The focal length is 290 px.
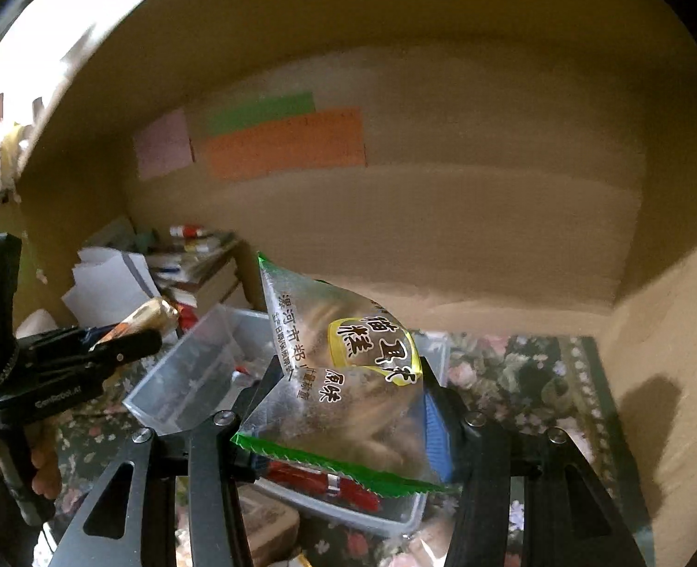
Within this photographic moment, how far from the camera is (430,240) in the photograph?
0.29m

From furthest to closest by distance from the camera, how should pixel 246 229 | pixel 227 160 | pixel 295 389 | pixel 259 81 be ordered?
pixel 246 229
pixel 227 160
pixel 259 81
pixel 295 389

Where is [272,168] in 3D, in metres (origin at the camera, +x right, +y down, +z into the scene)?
(-0.088, -0.133, 0.304)

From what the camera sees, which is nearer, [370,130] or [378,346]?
[378,346]

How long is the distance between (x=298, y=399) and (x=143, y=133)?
0.47 metres

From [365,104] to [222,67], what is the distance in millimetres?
181

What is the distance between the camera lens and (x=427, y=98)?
0.713 feet

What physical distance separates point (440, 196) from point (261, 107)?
0.22 meters

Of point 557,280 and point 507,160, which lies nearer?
point 507,160

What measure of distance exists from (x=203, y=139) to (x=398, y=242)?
0.927 feet

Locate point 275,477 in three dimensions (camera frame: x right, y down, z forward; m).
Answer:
(-0.060, 0.159, 0.192)

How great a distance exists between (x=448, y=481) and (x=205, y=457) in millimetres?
64

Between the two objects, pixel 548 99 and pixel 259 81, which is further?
pixel 259 81

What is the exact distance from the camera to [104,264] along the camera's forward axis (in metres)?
0.28

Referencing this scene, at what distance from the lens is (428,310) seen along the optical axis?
1.121 ft

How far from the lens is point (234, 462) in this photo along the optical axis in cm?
6.2

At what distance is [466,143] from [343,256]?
18.9 cm

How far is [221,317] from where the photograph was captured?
1.009 feet

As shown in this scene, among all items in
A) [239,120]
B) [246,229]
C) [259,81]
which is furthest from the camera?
[246,229]

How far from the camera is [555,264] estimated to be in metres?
0.26

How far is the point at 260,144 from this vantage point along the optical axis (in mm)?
291

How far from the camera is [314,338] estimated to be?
0.10 meters

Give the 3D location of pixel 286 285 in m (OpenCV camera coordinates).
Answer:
(-0.026, 0.001, 0.118)
